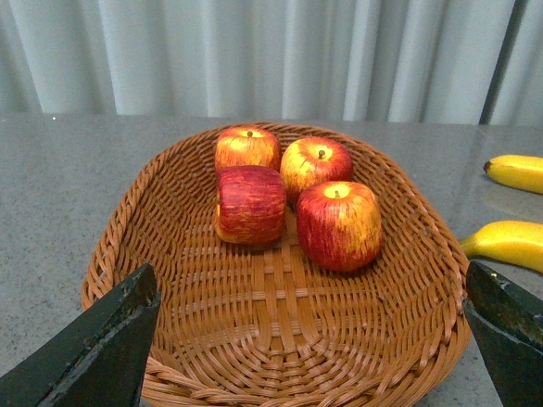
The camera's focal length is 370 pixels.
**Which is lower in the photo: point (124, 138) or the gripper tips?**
In the photo, the gripper tips appear lower than point (124, 138).

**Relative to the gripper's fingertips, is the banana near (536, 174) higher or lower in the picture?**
The banana near (536, 174) is higher in the picture.

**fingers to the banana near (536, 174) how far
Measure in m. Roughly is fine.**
I estimate 0.44 meters.

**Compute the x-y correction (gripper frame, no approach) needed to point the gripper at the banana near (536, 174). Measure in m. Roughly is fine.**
Move the gripper 0.30 meters right and 0.13 meters down.

